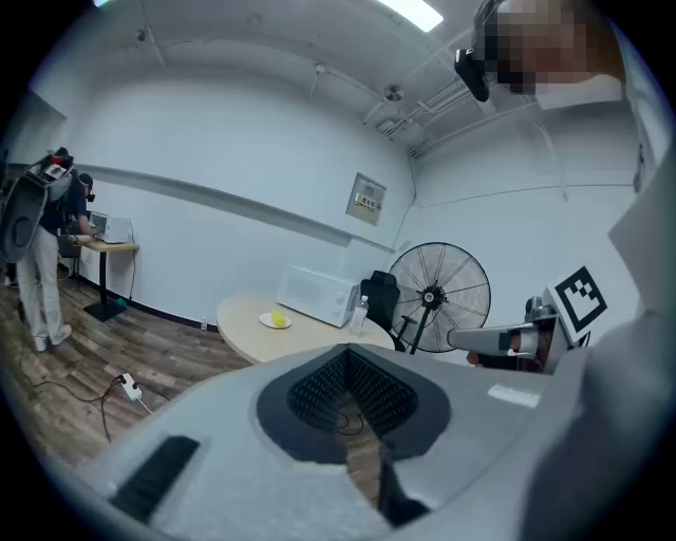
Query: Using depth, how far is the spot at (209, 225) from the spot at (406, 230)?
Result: 2.35 m
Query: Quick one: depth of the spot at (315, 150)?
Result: 1.53 m
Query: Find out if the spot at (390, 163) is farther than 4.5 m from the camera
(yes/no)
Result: no
